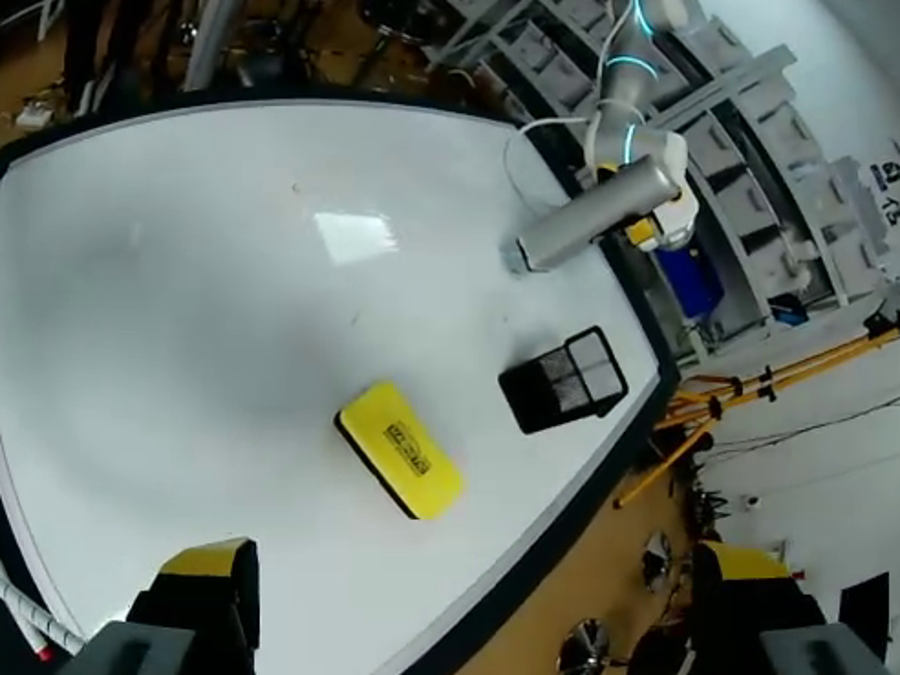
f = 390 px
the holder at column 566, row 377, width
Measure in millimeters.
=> about 69mm
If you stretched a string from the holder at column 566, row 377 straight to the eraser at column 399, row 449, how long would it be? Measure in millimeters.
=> about 164mm
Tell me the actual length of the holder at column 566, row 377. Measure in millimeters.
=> about 124mm
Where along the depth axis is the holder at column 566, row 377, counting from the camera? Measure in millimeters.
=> about 350mm
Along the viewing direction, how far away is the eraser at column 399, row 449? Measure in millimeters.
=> about 287mm
